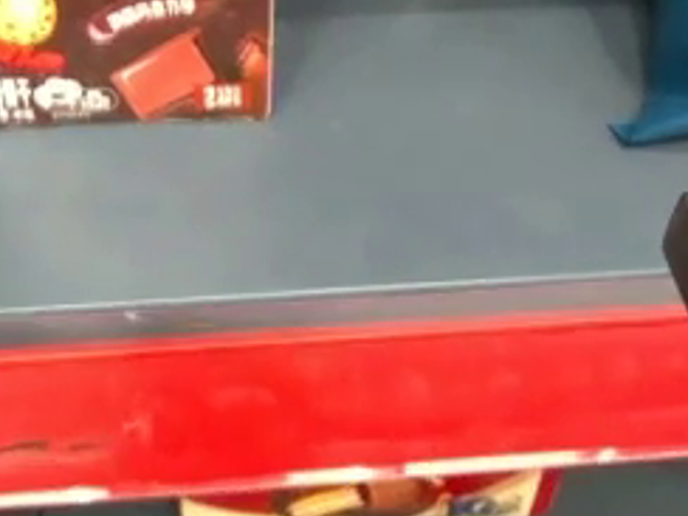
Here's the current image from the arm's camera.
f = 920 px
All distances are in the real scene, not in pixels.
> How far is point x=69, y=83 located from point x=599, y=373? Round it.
About 16 cm apart.
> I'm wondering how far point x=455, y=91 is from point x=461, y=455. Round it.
Around 12 cm.
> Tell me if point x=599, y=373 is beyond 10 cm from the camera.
Yes
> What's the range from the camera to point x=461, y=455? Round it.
Point x=461, y=455 sits about 23 cm away.
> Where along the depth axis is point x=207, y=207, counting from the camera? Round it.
Maybe 24 cm.
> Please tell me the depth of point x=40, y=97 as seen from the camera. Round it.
The depth is 25 cm.
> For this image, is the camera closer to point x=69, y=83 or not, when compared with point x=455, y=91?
Yes
